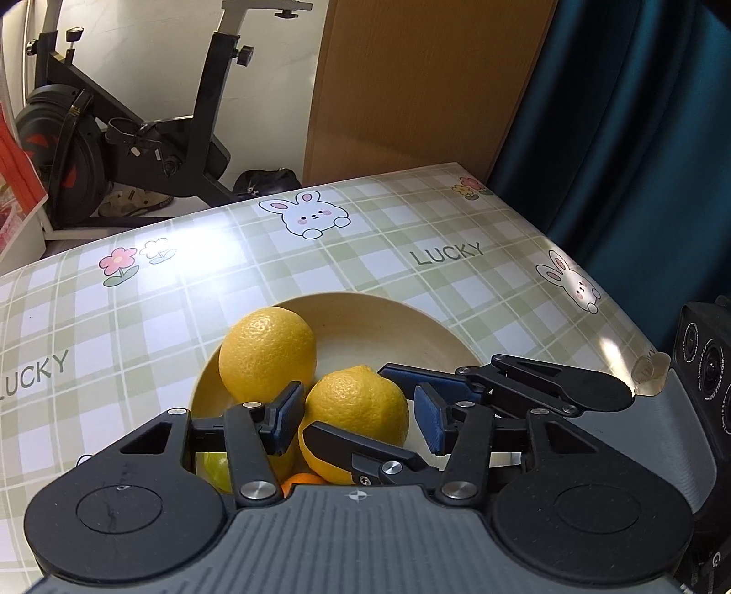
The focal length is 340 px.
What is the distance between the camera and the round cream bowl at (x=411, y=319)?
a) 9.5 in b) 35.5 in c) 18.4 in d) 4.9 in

a

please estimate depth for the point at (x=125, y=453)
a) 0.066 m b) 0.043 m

a

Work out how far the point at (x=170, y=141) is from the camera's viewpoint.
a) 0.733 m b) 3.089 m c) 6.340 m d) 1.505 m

a

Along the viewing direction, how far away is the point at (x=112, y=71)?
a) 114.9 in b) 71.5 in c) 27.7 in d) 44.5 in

c

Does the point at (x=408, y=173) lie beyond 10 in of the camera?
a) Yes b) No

a

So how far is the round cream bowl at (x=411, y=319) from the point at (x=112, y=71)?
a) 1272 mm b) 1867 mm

a

